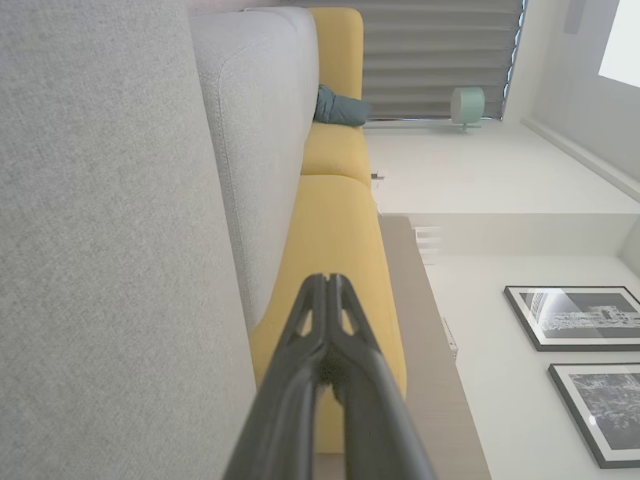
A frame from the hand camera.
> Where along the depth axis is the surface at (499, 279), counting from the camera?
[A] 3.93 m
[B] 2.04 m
B
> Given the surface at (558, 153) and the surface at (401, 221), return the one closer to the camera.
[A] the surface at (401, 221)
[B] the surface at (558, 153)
A
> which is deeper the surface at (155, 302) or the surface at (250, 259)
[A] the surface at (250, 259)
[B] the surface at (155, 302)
A
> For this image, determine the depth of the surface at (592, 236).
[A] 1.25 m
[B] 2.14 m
B
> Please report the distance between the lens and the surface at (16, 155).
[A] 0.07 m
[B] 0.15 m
B
